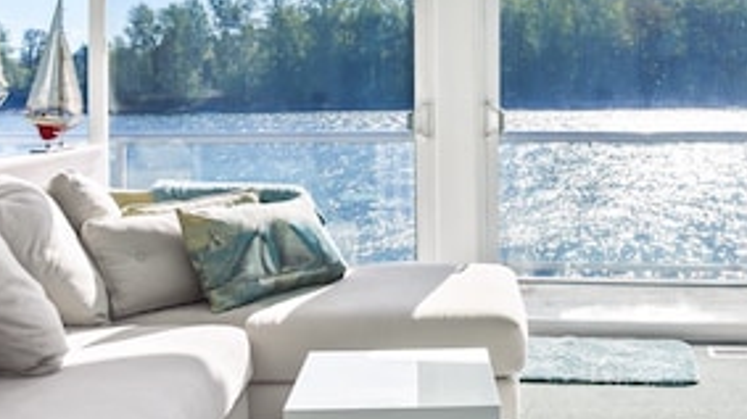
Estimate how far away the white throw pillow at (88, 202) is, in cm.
337.1
